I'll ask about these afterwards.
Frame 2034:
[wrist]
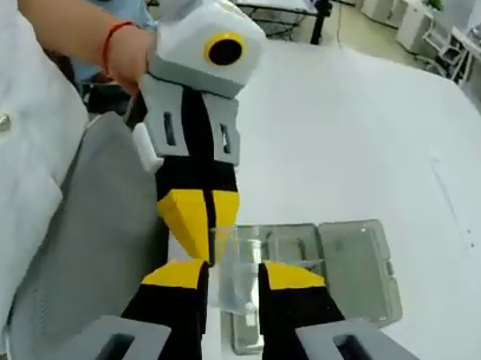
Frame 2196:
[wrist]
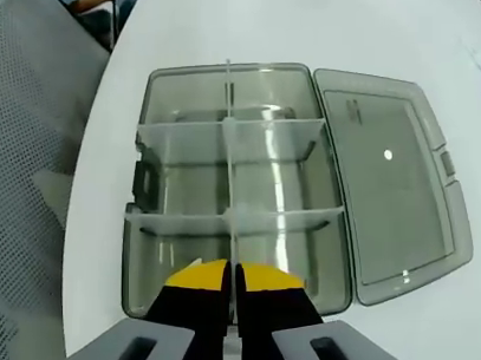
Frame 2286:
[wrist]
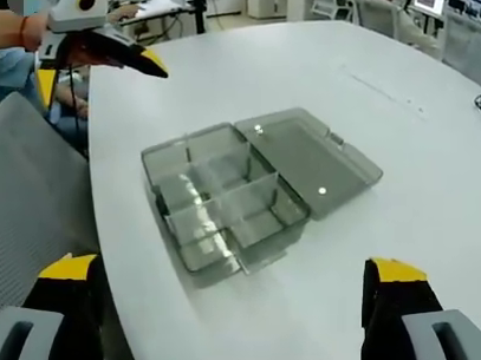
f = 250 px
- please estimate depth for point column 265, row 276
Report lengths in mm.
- Approx. 215mm.
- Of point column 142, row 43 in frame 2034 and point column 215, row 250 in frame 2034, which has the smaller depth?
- Point column 215, row 250 in frame 2034.
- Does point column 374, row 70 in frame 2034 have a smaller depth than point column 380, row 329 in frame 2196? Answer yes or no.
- No.
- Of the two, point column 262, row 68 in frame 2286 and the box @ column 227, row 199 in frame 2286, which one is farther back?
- Point column 262, row 68 in frame 2286.
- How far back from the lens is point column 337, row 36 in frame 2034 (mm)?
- Approx. 2548mm.
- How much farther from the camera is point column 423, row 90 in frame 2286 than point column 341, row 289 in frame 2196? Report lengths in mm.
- 364mm.
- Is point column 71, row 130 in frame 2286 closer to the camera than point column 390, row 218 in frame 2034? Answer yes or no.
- No.
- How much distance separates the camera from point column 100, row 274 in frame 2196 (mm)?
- Approx. 151mm.
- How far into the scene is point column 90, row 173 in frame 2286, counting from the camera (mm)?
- Approx. 305mm.
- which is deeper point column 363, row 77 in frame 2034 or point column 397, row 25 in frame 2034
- Point column 397, row 25 in frame 2034.
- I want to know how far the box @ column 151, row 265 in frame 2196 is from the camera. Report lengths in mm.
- Approx. 149mm.
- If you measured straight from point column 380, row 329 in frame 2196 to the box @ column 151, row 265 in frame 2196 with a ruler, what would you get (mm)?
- Approx. 164mm.
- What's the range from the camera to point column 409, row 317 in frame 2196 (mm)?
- Approx. 136mm.
